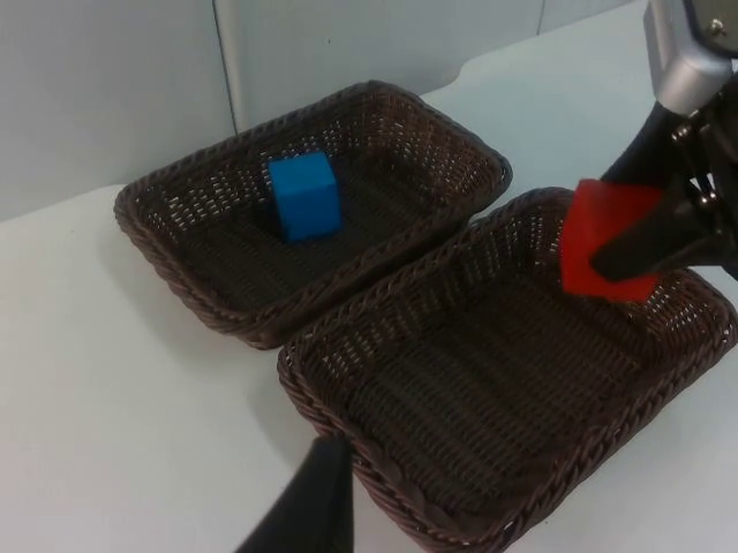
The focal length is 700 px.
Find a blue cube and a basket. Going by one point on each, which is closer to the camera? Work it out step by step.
Blue cube: pixel (303, 181), depth ≈ 57.5 cm
Basket: pixel (480, 386), depth ≈ 51.7 cm
Compare the depths: 51.7 < 57.5
Closer: basket
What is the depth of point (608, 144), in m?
0.727
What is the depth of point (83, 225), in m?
0.640
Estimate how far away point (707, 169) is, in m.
0.343
